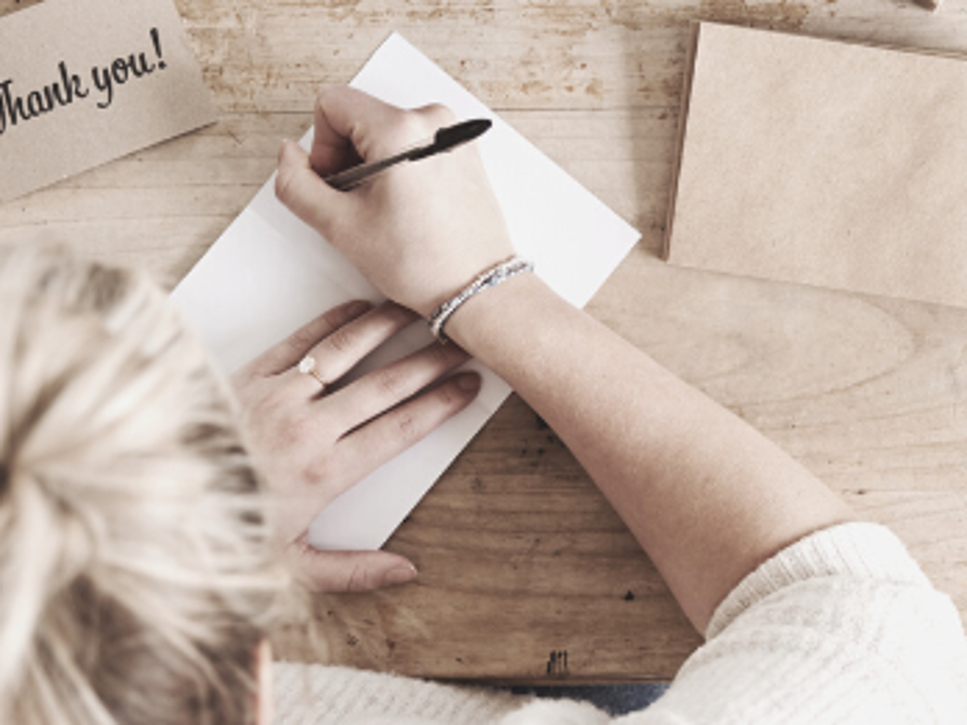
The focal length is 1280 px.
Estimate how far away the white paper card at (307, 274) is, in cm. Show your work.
Edge pixels: (597, 199), (309, 542)
Physical span ≈ 27.8 cm
Apparent span = √((597 - 309)² + (542 - 199)²) = 448 px
Distance = focal length · physical span / apparent span = 1280 · 27.8 / 448 = 79.4 cm
